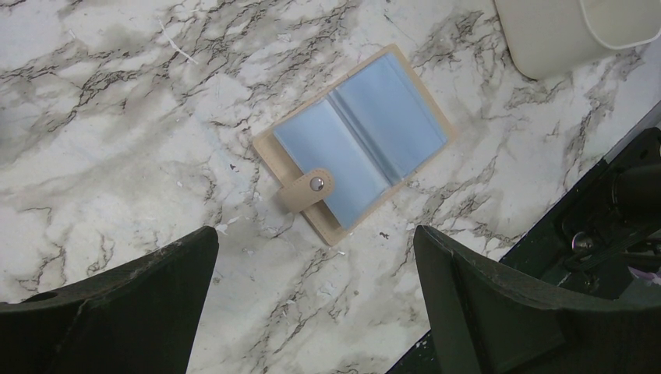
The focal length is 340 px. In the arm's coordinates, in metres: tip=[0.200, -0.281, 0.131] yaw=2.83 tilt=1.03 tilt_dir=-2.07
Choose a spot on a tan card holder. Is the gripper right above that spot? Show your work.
Tan card holder: pixel (304, 192)
Where the gripper would land: (278, 233)
Error right in the image ≈ 0.013 m
Error up in the image ≈ 0.028 m
Image right, in the arm's axes = (cos(yaw), sin(yaw)) = (cos(2.83), sin(2.83)) = (-0.952, 0.307)
Image up, in the arm's axes = (-sin(yaw), cos(yaw)) = (-0.307, -0.952)
Move = error right × image right + error up × image up = 0.013 × (-0.952, 0.307) + 0.028 × (-0.307, -0.952) = (-0.021, -0.023) m
Goal = tip + move = (0.200, -0.281) + (-0.021, -0.023) = (0.179, -0.304) m
Length of the move = √((-0.021)² + (-0.023)²) = 0.031 m
Lined up (within 0.02 m)? 0.031 ≥ 0.02, so no
